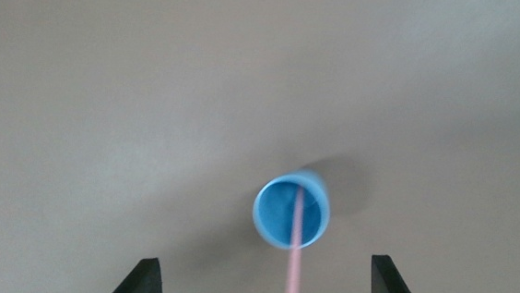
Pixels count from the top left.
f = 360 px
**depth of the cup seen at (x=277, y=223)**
43.5 centimeters

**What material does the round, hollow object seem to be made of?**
It looks like it is made of plastic.

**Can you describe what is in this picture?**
A blue cup with a thin pink stick reaching into it is on a plain grey surface, with two dark gripper tips at the bottom edge.

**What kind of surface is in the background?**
It is a plain, smooth grey surface.

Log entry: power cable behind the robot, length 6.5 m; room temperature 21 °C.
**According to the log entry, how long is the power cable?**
6.5 m

